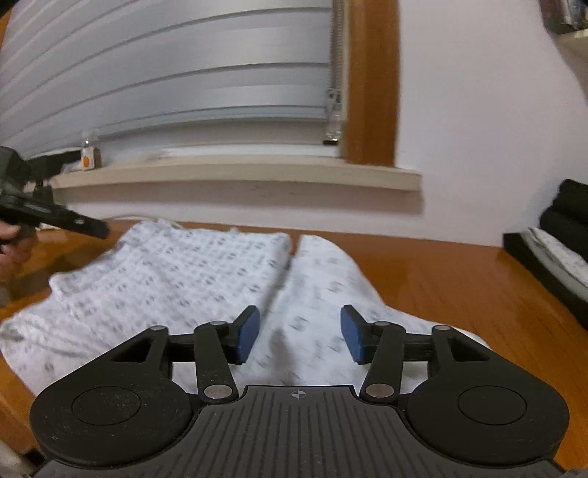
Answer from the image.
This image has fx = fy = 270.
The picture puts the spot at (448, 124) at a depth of 38.0 cm.
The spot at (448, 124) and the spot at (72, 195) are 77.5 cm apart.
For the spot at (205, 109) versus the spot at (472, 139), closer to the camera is the spot at (472, 139).
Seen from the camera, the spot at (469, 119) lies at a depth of 36.7 cm.
